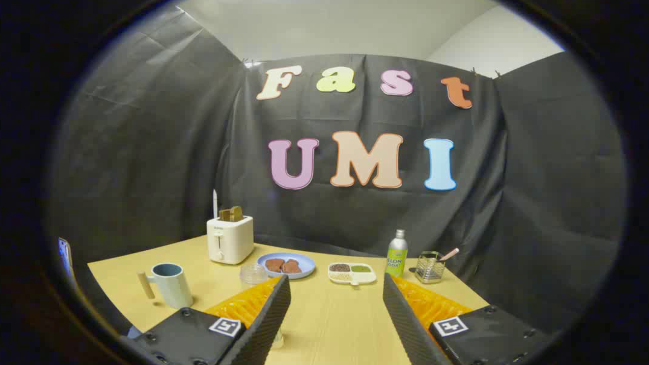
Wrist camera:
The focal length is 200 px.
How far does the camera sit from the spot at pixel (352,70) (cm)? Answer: 108.5 centimeters
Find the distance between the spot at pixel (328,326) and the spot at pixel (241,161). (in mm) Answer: 1133 millimeters
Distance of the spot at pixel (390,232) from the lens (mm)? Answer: 884 millimeters
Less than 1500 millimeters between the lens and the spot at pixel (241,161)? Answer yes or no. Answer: yes
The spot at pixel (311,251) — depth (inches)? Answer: 38.8 inches
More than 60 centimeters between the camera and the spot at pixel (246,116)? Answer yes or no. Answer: yes
